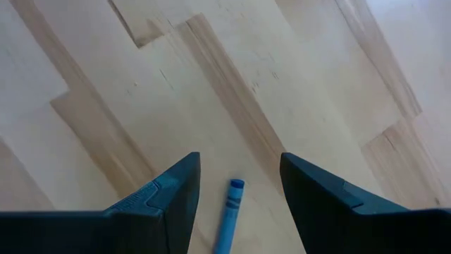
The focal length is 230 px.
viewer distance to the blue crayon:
0.140m
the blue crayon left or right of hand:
left
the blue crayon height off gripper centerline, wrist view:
down 0.058m
